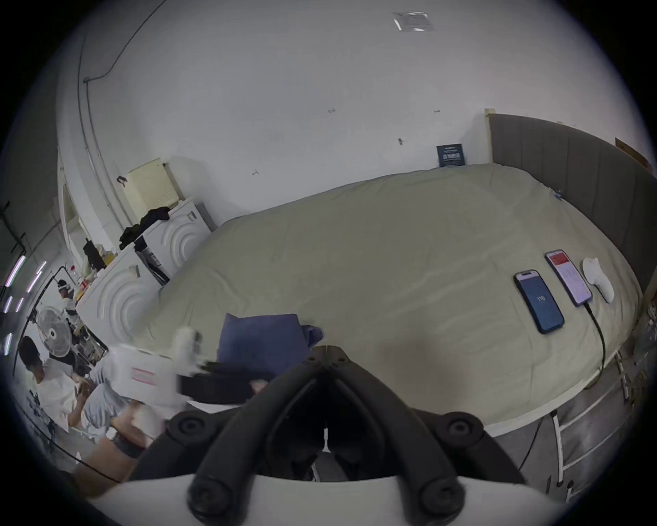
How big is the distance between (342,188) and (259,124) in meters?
0.70

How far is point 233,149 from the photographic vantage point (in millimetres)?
1112

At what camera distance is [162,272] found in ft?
3.33

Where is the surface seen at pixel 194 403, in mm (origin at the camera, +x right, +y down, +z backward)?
(-149, 156, -143)

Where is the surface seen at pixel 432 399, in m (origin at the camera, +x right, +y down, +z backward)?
(0.153, 0.200, -0.213)

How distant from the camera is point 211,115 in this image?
944 millimetres

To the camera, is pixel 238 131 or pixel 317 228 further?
pixel 238 131

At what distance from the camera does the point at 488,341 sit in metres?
0.24

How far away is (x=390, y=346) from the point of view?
30.3 cm

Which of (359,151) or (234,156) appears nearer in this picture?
(359,151)

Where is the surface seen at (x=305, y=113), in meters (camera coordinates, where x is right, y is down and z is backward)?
(-0.138, -0.891, -0.927)

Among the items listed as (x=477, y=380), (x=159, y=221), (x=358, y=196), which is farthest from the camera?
(x=159, y=221)

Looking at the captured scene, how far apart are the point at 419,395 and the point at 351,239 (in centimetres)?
46.2

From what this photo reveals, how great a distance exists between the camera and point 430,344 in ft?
0.91

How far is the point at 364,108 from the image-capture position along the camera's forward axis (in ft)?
2.84

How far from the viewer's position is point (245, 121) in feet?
3.21

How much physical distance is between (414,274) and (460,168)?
0.87 m

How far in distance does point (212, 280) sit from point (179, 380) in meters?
0.63

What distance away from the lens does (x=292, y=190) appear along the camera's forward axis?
1.26 metres

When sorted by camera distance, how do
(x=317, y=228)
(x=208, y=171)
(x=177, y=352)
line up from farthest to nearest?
1. (x=208, y=171)
2. (x=317, y=228)
3. (x=177, y=352)

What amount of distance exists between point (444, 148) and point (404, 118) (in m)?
0.30

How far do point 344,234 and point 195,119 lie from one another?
57.67 inches

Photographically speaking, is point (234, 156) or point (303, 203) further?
point (234, 156)
